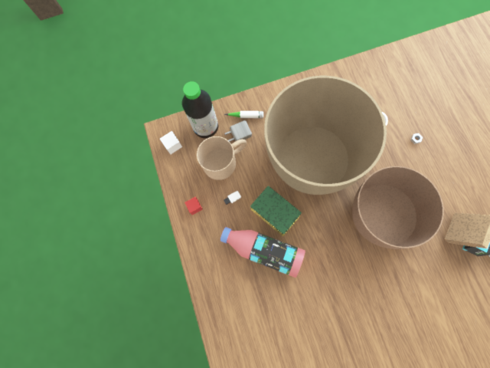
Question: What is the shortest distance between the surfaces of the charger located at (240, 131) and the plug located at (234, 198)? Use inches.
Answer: 4.5 inches.

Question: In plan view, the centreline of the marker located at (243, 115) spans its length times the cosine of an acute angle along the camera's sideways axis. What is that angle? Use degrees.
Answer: 2 degrees.

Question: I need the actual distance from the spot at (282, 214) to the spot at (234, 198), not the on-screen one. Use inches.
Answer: 4.4 inches.

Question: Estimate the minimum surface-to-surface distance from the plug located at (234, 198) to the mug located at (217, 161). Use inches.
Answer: 1.5 inches.

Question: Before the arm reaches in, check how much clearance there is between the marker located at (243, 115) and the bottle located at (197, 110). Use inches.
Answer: 0.8 inches.

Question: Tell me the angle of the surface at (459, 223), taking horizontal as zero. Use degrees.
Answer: 59 degrees.

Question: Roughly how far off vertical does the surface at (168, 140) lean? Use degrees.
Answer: 90 degrees.

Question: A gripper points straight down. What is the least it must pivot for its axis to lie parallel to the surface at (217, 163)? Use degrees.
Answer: 90 degrees.

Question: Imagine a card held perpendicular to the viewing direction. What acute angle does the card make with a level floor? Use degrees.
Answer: 16 degrees.

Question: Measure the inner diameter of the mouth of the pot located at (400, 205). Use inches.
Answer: 5.9 inches.

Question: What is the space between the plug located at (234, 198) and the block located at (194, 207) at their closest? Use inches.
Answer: 1.9 inches.

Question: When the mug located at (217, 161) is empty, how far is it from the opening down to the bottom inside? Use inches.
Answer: 2.5 inches.

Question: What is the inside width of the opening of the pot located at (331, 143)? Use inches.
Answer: 8.1 inches.

